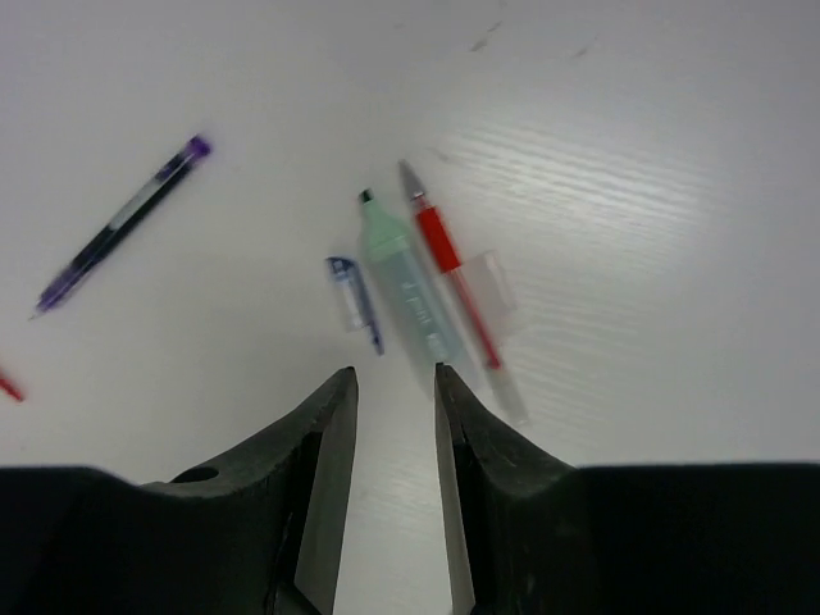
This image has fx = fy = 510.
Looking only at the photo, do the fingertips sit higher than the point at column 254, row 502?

Yes.

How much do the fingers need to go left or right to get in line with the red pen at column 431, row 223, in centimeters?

About 1.4 cm to the right.

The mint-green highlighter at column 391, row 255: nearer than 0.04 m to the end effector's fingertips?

No

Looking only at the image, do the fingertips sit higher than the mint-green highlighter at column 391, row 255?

No.

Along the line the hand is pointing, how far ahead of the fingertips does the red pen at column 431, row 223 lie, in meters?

I'd say 0.095 m.

